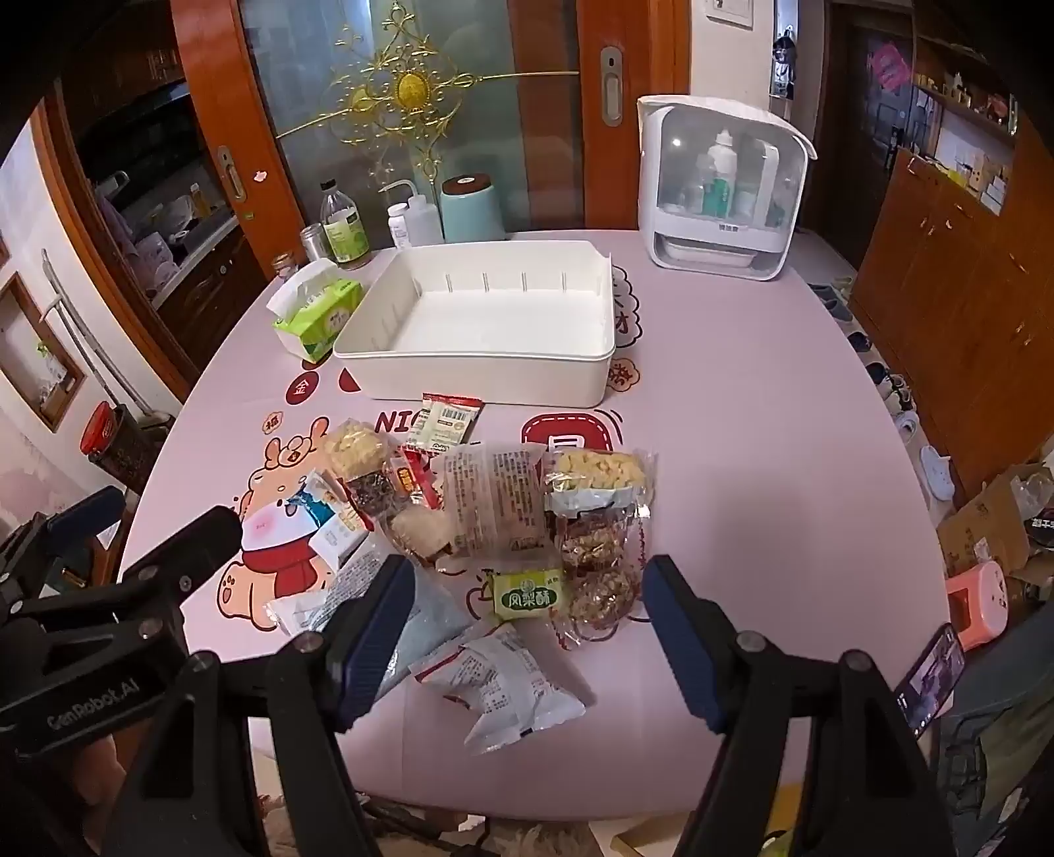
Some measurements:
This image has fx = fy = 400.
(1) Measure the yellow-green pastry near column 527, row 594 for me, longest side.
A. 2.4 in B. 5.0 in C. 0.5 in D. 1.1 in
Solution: A.
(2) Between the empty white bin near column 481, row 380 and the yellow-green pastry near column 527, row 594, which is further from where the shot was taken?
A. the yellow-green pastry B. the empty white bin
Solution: B.
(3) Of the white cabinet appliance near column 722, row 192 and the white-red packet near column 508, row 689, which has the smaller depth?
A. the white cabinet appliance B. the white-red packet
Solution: B.
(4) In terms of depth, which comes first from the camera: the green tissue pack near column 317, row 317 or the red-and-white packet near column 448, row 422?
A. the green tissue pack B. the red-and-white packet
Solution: B.
